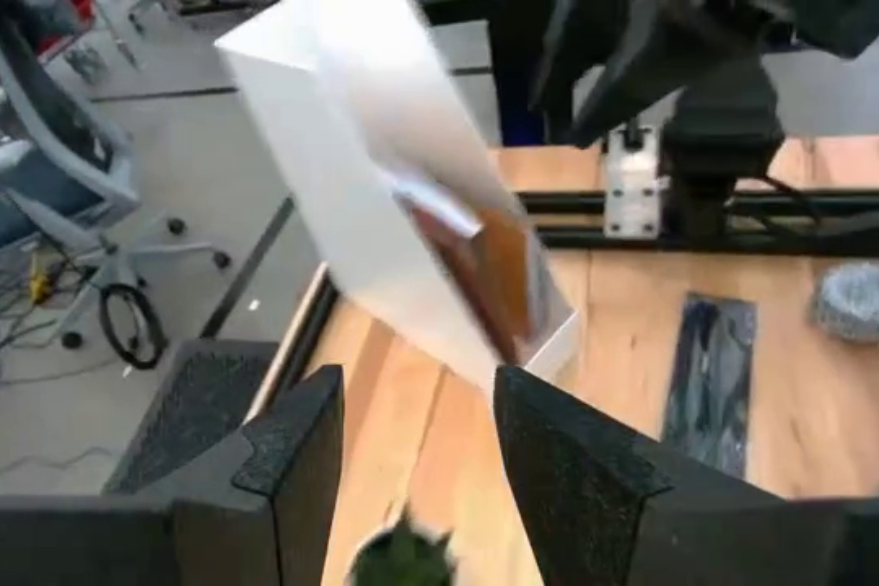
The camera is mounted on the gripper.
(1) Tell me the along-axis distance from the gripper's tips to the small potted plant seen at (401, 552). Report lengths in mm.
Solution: 165
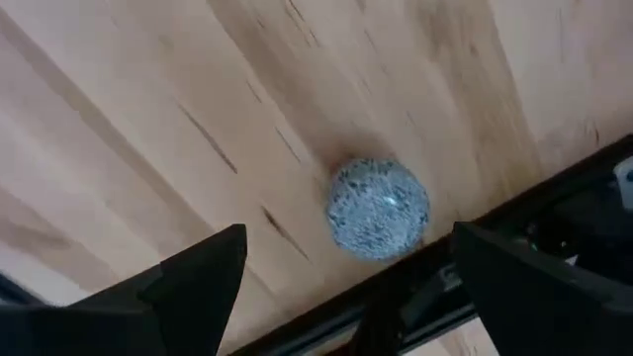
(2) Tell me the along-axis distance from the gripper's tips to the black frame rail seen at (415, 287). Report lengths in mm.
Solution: 96
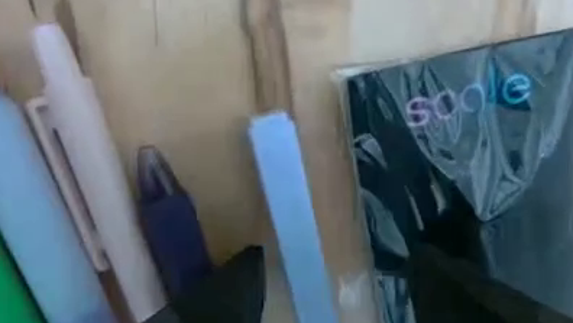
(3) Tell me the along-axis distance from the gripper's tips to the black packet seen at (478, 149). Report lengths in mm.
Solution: 8
